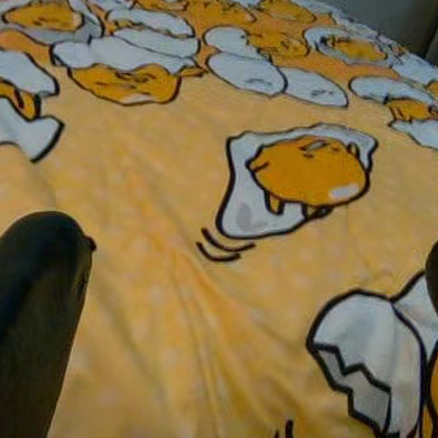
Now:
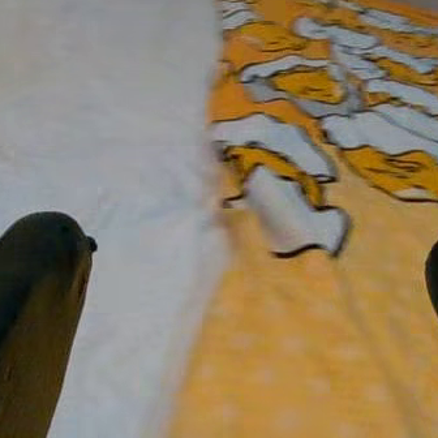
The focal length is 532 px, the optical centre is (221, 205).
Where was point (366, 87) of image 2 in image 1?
[110, 16]
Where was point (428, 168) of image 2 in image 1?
[158, 78]
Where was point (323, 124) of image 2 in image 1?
[55, 49]
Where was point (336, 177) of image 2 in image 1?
[57, 92]
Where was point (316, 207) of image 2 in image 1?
[26, 119]
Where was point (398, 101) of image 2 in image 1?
[140, 25]
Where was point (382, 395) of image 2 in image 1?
hidden
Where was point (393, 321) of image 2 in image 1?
[92, 198]
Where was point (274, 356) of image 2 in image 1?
out of view
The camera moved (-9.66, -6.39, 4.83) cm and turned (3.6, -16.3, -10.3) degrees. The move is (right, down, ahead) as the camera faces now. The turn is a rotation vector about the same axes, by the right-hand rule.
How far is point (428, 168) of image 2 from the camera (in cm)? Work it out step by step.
In image 1: (158, 78)
Lens distortion: small
With the camera's turn undone = (158, 78) rotated by (-3.6, 16.3, 10.3) degrees = (330, 116)
Shift in x = 330 - 428 = -98 px
Pixels from centre = 330 - 221 = 109 px
Depth = (focal length * move right - pixels from centre * move ahead) / shift = (532 * (-9.66) - 109 * 4.83) / (-98) = (-5139.12 - 526.47) / (-98) = -5665.59 / (-98) = 57.8 cm
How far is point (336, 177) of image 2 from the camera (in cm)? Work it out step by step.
In image 1: (57, 92)
Lens distortion: small
With the camera's turn undone = (57, 92) rotated by (-3.6, 16.3, 10.3) degrees = (232, 117)
Shift in x = 232 - 336 = -104 px
Pixels from centre = 232 - 221 = 11 px
Depth = (focal length * move right - pixels from centre * move ahead) / shift = (532 * (-9.66) - 11 * 4.83) / (-104) = (-5139.12 - 53.13) / (-104) = -5192.25 / (-104) = 49.9 cm
